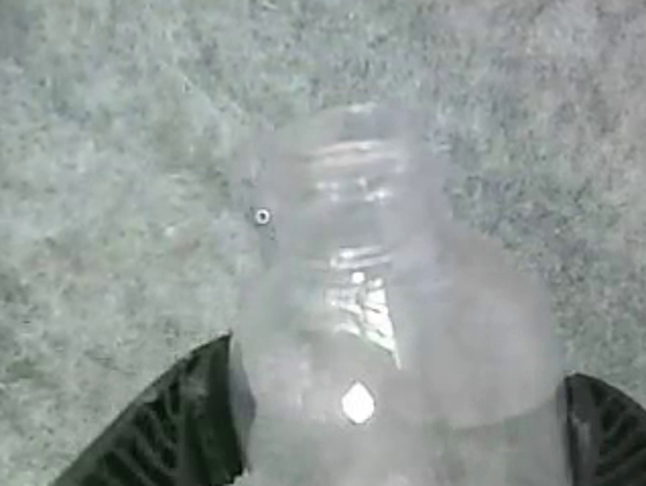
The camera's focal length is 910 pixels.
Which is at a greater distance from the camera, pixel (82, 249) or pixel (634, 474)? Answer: pixel (82, 249)
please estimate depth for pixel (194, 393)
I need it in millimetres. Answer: 126
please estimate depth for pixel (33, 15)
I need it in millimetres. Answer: 172
